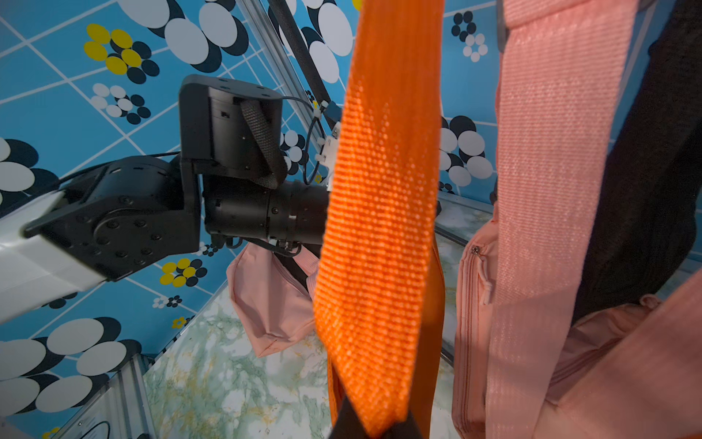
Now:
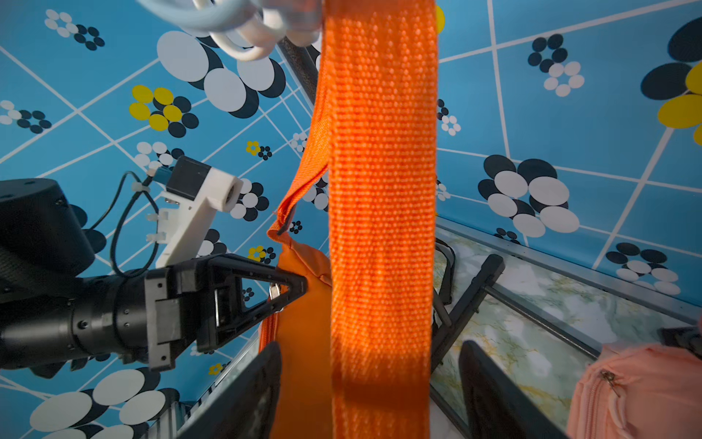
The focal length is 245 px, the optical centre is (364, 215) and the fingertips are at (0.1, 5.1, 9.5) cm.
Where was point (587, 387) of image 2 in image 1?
[465, 262]
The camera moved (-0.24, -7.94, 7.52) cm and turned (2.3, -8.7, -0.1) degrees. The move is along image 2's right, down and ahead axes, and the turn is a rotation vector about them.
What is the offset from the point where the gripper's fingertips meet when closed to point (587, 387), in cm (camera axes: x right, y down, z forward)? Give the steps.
Same point in image 1: (465, 262)
Lens distortion: small
With the camera's turn undone = (465, 262) rotated by (-2.3, 8.7, 0.1) degrees = (513, 277)
Disparity in y = 277 - 387 = -110 px
Pixels from centre = 277 - 215 = 62 px
Depth = (focal length · move down - pixels from centre · move ahead) / disparity = (245 · (-7.94) - 62 · 7.52) / (-110) = (-1945.3 - 466.24) / (-110) = -2411.54 / (-110) = 21.9 cm
Right of the camera ≈ 19.9 cm
Down from the camera ≈ 14.4 cm
Offset = (right, down, depth) - fingertips = (19.9, 14.4, 21.9) - (0.1, 5.1, 9.5) = (19.8, 9.3, 12.4) cm
Is that point where the fingertips would close? no
